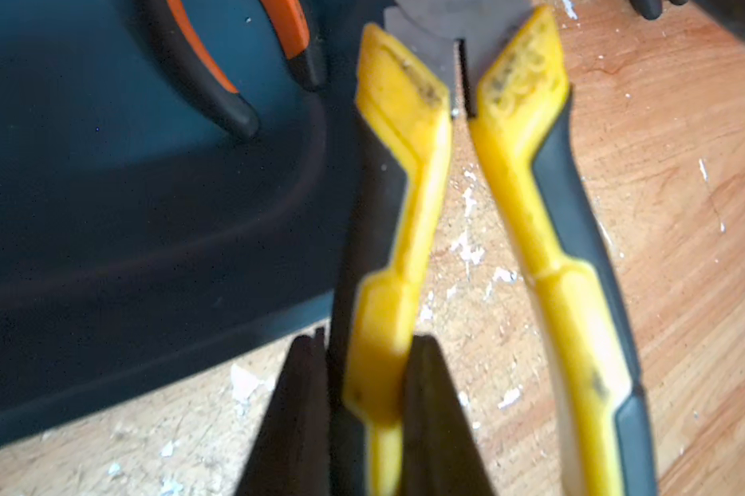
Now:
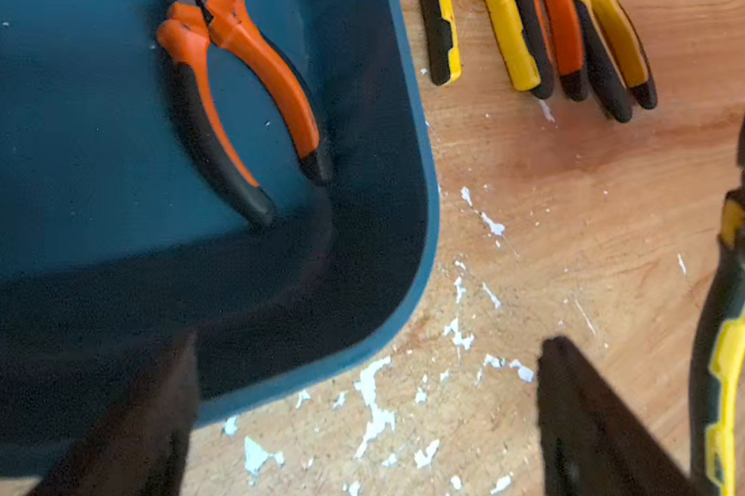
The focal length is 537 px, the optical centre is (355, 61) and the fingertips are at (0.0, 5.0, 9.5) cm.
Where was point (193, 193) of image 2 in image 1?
[157, 100]
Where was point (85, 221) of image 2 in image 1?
[23, 135]
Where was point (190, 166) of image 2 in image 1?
[152, 69]
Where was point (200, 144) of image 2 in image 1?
[163, 43]
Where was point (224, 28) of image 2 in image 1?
out of view
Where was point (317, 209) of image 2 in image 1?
[309, 118]
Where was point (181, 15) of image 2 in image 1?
out of view
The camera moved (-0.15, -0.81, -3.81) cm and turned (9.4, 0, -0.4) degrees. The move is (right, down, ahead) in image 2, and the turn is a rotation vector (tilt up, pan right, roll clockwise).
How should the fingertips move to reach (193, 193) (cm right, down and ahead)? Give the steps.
Match in image 1: (157, 100)
Lens distortion: small
Corrected for the turn = (157, 100) rotated by (-9.4, 0, 0.4) degrees = (151, 189)
Disparity in x = 151 - 193 = -42 px
Pixels from centre = 151 - 355 = -204 px
Depth = (focal length * move right - pixels from centre * move ahead) / disparity = (537 * (-0.15) - (-204) * (-3.81)) / (-42) = (-80.55 - 777.24) / (-42) = -857.79 / (-42) = 20.4 cm
Right of the camera ~ -6.2 cm
Down from the camera ~ 4.7 cm
Offset = (right, down, depth) - fingertips = (-6.2, 4.7, 20.4) - (0.0, 5.0, 9.5) = (-6.2, -0.3, 10.9) cm
Between the fingers? no
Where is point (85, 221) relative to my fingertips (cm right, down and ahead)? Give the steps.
Match in image 1: (23, 135)
Lens distortion: small
Corrected for the turn = (23, 135) rotated by (-9.4, 0, 0.4) degrees = (10, 225)
Disparity in x = 10 - 85 = -75 px
Pixels from centre = 10 - 355 = -345 px
Depth = (focal length * move right - pixels from centre * move ahead) / disparity = (537 * (-0.15) - (-345) * (-3.81)) / (-75) = (-80.55 - 1314.45) / (-75) = -1395 / (-75) = 18.6 cm
Right of the camera ~ -9.4 cm
Down from the camera ~ 5.2 cm
Offset = (right, down, depth) - fingertips = (-9.4, 5.2, 18.6) - (0.0, 5.0, 9.5) = (-9.4, 0.2, 9.1) cm
Between the fingers? no
